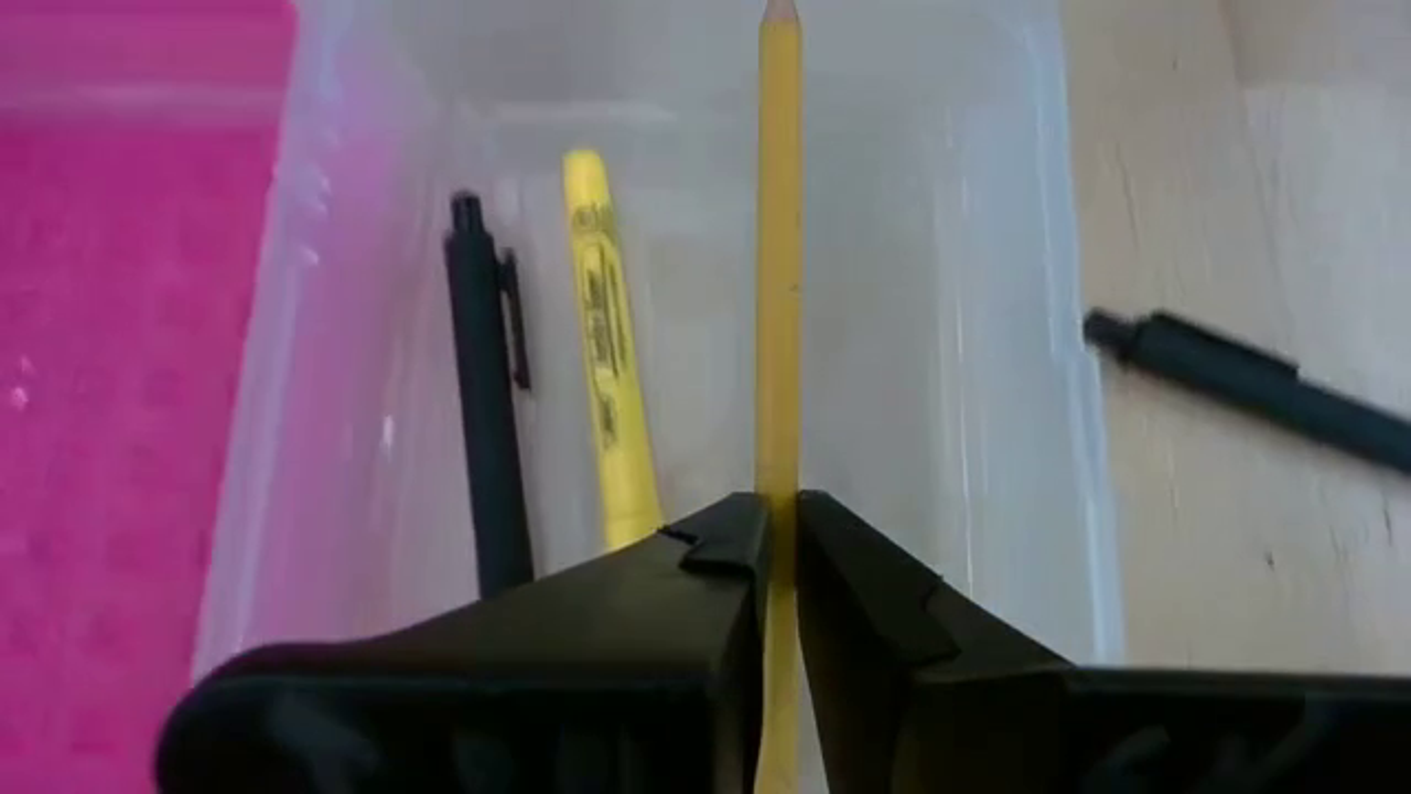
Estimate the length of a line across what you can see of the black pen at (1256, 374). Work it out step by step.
Real size ≈ 1.2 cm
Opposite edges: (1243, 408), (1266, 351)
Size in pixels = √((1266 - 1243)² + (408 - 351)²) = 61 px
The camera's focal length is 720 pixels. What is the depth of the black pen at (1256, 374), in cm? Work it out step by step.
Depth = focal length × real size / size in pixels = 720 × 1.2 / 61 = 14.2 cm
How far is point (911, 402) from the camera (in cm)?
14.4
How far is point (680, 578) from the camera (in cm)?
6.8
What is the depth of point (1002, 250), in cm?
15.0
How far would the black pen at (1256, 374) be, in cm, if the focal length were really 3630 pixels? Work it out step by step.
Depth = focal length × real size / size in pixels = 3630 × 1.2 / 61 = 71.4 cm
